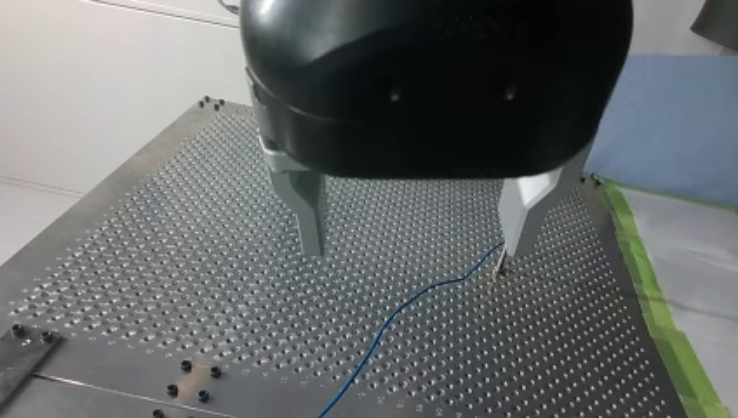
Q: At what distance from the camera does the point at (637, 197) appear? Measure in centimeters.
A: Roughly 102.9 centimeters.
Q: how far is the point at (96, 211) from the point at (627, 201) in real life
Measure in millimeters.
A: Around 905 millimeters, point to point.
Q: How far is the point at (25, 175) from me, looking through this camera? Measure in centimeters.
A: Roughly 184.4 centimeters from the viewpoint.
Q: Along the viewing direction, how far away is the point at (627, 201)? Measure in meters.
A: It's 1.010 meters away.
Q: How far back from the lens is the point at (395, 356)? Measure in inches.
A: Looks like 23.0 inches.
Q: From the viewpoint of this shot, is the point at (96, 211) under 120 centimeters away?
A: Yes.
